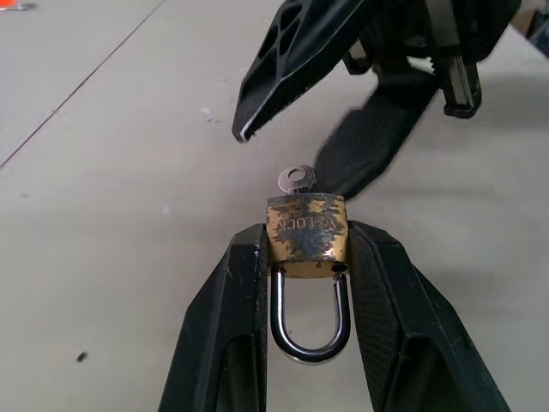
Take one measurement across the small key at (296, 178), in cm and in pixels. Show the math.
Physical size ≈ 1.2 cm
Edges: (277, 180), (314, 178)
Size in the image = √((314 - 277)² + (180 - 178)²) = 37 px
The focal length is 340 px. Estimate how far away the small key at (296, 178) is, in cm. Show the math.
Depth = focal length × physical size / size in the image = 340 × 1.2 / 37 = 11.0 cm
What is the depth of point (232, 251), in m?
0.077
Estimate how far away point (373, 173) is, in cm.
11.4
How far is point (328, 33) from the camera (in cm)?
9.2
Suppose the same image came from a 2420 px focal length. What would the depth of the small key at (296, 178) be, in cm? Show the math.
Depth = focal length × physical size / size in the image = 2420 × 1.2 / 37 = 78.5 cm
